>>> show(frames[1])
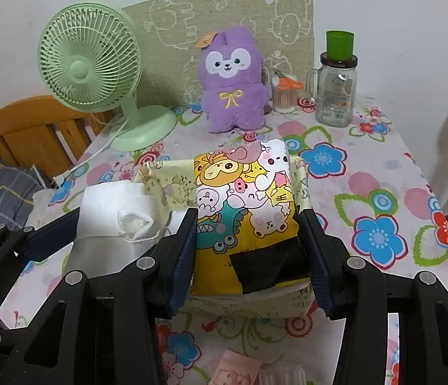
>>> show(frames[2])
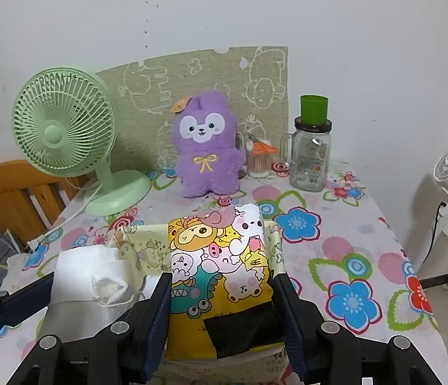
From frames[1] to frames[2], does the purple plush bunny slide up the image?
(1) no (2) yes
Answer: 1
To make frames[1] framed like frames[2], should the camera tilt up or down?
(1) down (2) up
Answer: 2
